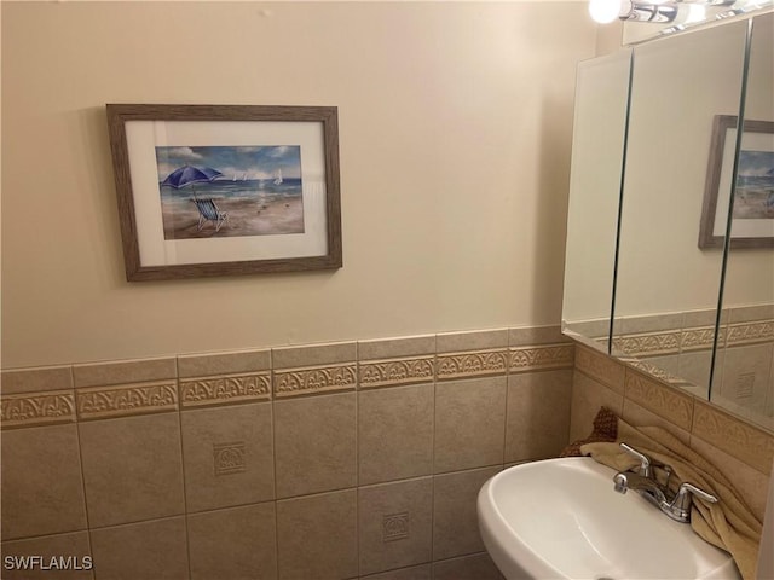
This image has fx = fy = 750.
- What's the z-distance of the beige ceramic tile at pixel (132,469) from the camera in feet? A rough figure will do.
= 5
